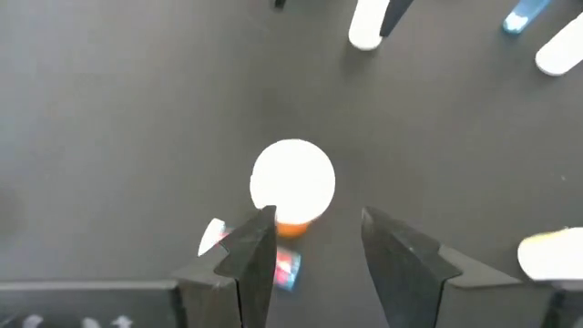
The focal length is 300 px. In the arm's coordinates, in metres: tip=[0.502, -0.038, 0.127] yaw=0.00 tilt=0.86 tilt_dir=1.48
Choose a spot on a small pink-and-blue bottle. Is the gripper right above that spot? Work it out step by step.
Small pink-and-blue bottle: at (287, 270)
Where the gripper would land: (295, 264)
Error right in the picture ≈ -0.005 m
Error up in the picture ≈ -0.004 m
Picture right, in the arm's axes = (cos(yaw), sin(yaw)) = (cos(0.00), sin(0.00)) = (1.000, 0.000)
Picture up, in the arm's axes = (-sin(yaw), cos(yaw)) = (0.000, 1.000)
Move = error right × picture right + error up × picture up = -0.005 × (1.000, 0.000) + (-0.004) × (0.000, 1.000) = (-0.005, -0.004) m
Goal = tip + move = (0.502, -0.038) + (-0.005, -0.004) = (0.497, -0.042) m
Distance to move = √((-0.005)² + (-0.004)²) = 0.006 m
Lined up (within 0.02 m)? 0.006 < 0.02, so yes
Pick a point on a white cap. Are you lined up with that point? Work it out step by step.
White cap: at (291, 179)
Where the gripper would land: (295, 264)
Error right in the picture ≈ -0.007 m
Error up in the picture ≈ 0.036 m
Picture right, in the arm's axes = (cos(yaw), sin(yaw)) = (cos(0.00), sin(0.00)) = (1.000, 0.000)
Picture up, in the arm's axes = (-sin(yaw), cos(yaw)) = (0.000, 1.000)
Move = error right × picture right + error up × picture up = -0.007 × (1.000, 0.000) + 0.036 × (0.000, 1.000) = (-0.007, 0.036) m
Goal = tip + move = (0.502, -0.038) + (-0.007, 0.036) = (0.495, -0.002) m
Distance to move = √((-0.007)² + 0.036²) = 0.037 m
Lined up (within 0.02 m)? 0.037 ≥ 0.02, so no
